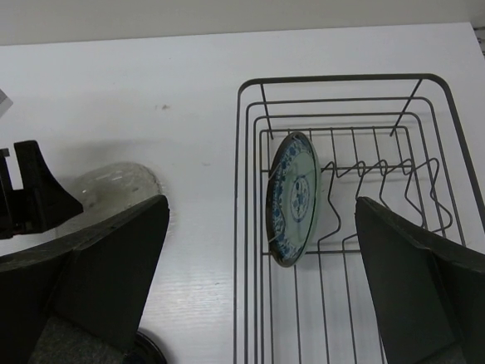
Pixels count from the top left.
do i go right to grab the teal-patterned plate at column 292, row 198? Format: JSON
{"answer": true}

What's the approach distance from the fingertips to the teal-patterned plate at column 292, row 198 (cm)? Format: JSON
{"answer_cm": 13.4}

